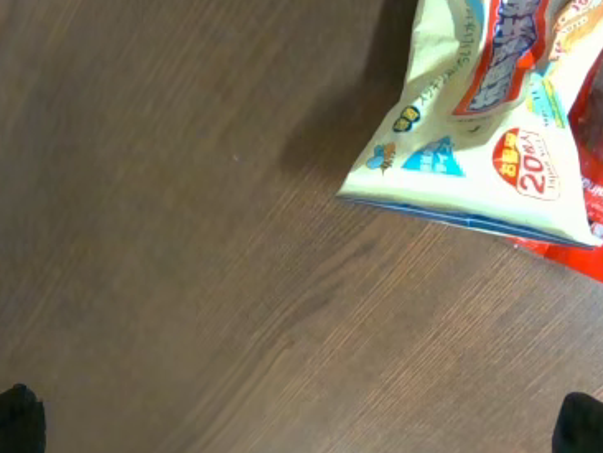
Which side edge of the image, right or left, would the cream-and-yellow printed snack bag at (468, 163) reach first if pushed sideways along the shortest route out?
right
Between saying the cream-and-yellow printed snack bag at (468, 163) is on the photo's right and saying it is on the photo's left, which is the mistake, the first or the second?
the second
